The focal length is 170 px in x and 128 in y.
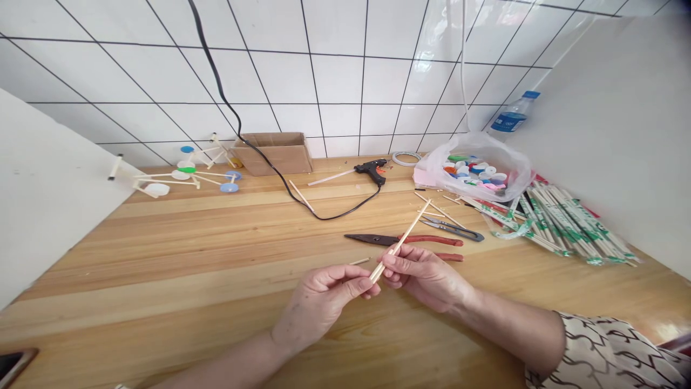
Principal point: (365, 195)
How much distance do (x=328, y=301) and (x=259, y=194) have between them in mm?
326

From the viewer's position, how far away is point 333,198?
1.254ft

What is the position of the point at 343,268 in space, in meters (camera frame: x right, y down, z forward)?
(-0.026, 0.115, 0.199)

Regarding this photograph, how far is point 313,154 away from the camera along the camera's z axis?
48.9 cm

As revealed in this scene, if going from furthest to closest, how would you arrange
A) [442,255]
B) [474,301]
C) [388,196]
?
[388,196] → [442,255] → [474,301]

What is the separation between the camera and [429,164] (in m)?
0.391

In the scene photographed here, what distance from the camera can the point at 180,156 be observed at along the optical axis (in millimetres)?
434

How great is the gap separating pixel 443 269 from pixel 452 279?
0.014 m

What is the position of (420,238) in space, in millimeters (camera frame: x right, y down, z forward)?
(96, 101, 294)

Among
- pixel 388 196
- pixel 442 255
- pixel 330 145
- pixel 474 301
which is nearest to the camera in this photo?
pixel 474 301

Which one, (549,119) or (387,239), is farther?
(549,119)

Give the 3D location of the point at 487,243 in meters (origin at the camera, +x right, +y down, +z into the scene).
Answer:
(0.229, 0.121, 0.315)

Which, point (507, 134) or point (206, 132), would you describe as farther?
point (507, 134)

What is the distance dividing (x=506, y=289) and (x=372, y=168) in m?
0.391

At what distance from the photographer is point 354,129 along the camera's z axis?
0.445m

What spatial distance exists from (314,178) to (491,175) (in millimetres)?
469

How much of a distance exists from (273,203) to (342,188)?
0.155m

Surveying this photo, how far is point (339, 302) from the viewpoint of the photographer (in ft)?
0.569

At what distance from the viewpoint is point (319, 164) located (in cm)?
48.5

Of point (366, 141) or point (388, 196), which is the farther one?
point (366, 141)

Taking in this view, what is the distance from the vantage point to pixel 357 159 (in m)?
0.514

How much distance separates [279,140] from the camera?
41.7 centimetres

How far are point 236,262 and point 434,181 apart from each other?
42.3 cm
